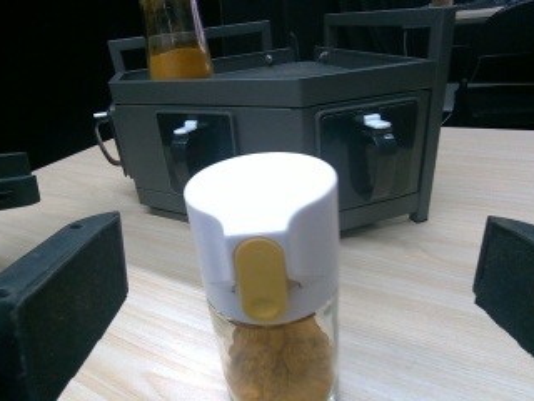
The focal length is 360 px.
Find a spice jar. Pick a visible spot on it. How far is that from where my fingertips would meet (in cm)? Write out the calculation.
Where the fingertips would meet: at (293, 222), depth ≈ 11.2 cm
Spice jar: at (177, 49), depth ≈ 32.9 cm
Forward = object depth − fingertip depth = 32.9 − 11.2 = 21.7 cm
Right of the fingertips ≈ -8.8 cm
Down from the fingertips ≈ -14.4 cm
Straight-line distance = √(forward² + right² + down²) = √(21.7² + (-8.8)² + (-14.4)²) = 27.5 cm
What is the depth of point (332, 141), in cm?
27.8
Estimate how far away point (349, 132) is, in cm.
28.1
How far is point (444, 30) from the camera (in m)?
0.280
